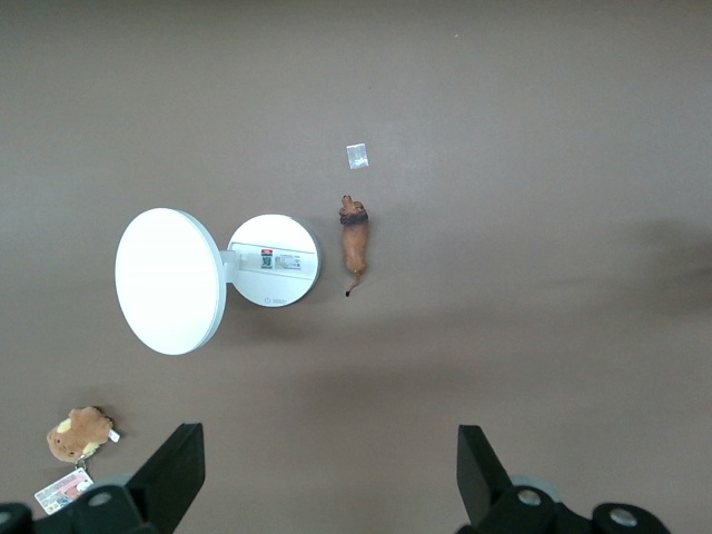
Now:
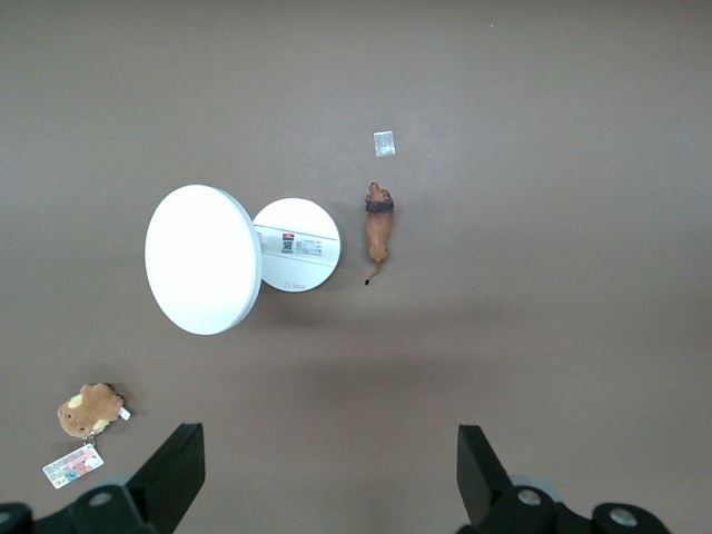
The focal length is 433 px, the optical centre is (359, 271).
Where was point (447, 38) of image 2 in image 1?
[414, 50]
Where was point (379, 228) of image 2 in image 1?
[355, 240]
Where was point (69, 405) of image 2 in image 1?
[58, 430]
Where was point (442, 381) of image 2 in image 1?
[428, 388]
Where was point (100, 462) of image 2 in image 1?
[92, 486]
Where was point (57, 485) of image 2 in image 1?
[49, 512]
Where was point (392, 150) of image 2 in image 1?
[365, 162]
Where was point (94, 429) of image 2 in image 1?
[83, 453]
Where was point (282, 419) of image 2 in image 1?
[270, 435]
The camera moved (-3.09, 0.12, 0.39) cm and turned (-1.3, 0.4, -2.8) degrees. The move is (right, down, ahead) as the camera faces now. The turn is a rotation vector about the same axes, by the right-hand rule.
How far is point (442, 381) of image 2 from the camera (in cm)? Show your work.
Same point in image 1: (428, 388)
Lens distortion: small
With the camera's turn undone = (428, 388) rotated by (1.3, -0.4, 2.8) degrees = (419, 381)
Parallax in x = 419 - 442 = -23 px
Pixels from centre = 419 - 359 = 60 px
Depth = (focal length * move right - pixels from centre * move ahead) / parallax = (433 * (-3.09) - 60 * 0.39) / (-23) = (-1337.97 - 23.4) / (-23) = -1361.37 / (-23) = 59.2 cm
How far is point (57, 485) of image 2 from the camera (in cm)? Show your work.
Same point in image 1: (49, 512)
Lens distortion: small
With the camera's turn undone = (49, 512) rotated by (1.3, -0.4, 2.8) degrees = (37, 485)
Parallax in x = 37 - 57 = -20 px
Pixels from centre = 37 - 359 = -322 px
Depth = (focal length * move right - pixels from centre * move ahead) / parallax = (433 * (-3.09) - (-322) * 0.39) / (-20) = (-1337.97 - (-125.58)) / (-20) = -1212.39 / (-20) = 60.6 cm
